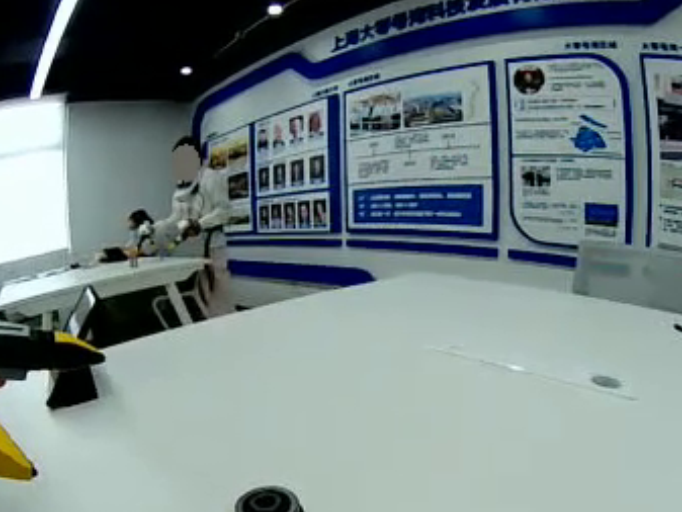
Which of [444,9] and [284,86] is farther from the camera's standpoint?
[284,86]

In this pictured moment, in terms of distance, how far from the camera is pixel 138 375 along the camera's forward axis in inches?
20.34

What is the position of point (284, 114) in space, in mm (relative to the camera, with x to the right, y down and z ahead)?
(-468, -1179, 3367)

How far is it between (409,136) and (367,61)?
66.5cm

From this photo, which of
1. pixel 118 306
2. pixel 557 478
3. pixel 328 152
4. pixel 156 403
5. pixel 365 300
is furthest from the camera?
pixel 328 152

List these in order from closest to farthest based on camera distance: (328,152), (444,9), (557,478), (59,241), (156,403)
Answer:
(557,478), (156,403), (444,9), (328,152), (59,241)

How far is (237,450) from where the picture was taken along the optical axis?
0.328 m

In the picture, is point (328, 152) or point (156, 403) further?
point (328, 152)

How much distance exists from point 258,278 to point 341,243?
1.067m

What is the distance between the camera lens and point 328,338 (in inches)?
25.64

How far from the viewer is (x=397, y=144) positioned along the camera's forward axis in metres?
2.683

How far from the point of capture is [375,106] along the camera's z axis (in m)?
2.757

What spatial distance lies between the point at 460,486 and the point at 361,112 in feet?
9.302

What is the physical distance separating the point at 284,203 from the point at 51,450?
321.7cm

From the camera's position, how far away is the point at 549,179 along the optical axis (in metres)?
2.042

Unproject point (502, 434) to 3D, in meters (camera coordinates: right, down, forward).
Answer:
(0.142, 0.152, 0.330)

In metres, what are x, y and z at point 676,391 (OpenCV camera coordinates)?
(0.404, 0.139, 0.378)

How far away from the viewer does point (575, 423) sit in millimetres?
334

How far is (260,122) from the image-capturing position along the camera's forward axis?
357.2cm

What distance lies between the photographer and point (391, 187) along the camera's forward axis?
2758 mm

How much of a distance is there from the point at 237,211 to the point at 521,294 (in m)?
3.292

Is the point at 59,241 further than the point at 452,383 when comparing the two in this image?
Yes

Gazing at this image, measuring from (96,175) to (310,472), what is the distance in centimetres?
425.1
